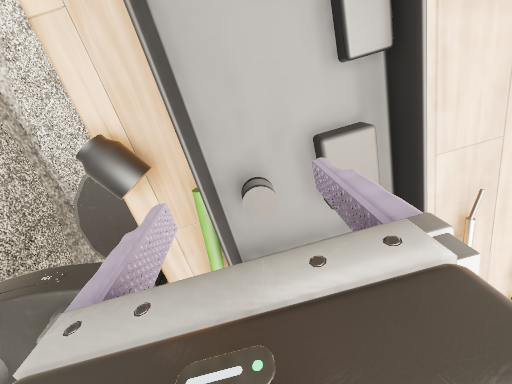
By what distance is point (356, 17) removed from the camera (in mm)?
328

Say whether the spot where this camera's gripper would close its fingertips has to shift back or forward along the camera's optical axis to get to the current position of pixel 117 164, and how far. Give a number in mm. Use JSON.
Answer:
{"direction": "forward", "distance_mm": 175}

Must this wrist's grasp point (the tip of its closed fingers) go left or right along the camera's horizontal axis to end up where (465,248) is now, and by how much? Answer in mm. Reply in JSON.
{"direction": "right", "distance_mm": 71}

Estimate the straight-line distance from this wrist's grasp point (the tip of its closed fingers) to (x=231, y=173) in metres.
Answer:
0.26

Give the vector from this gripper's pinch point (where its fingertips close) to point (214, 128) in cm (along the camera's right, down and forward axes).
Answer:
(-5.8, -10.7, 22.0)

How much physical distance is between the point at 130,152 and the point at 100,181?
0.06 m

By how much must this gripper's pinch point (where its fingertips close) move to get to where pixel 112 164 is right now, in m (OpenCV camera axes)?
(-0.198, -0.043, 0.172)

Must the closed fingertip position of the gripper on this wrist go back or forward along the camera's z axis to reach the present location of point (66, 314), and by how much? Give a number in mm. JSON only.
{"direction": "back", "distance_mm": 110}

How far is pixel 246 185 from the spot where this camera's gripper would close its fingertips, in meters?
0.25

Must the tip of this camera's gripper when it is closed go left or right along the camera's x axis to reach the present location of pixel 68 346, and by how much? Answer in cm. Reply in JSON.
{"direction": "left", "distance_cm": 3.8}

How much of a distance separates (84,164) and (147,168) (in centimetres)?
8.4

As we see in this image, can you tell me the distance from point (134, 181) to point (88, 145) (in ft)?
0.26

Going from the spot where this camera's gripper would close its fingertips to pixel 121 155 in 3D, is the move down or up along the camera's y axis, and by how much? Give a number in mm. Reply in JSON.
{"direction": "up", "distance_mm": 57}

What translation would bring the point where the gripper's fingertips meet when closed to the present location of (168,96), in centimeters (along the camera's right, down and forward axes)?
(-10.1, -12.4, 12.7)

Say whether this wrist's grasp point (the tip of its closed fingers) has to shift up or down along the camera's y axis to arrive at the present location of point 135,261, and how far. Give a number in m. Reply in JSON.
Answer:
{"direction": "down", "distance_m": 0.032}

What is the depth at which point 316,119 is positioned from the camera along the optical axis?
0.41m

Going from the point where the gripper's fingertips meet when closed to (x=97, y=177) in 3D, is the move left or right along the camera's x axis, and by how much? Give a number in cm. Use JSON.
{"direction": "left", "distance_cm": 22.2}

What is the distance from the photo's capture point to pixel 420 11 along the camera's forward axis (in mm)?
297

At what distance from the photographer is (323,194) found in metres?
0.17

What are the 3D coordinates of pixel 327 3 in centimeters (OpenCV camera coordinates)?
(10.2, -27.0, 35.4)
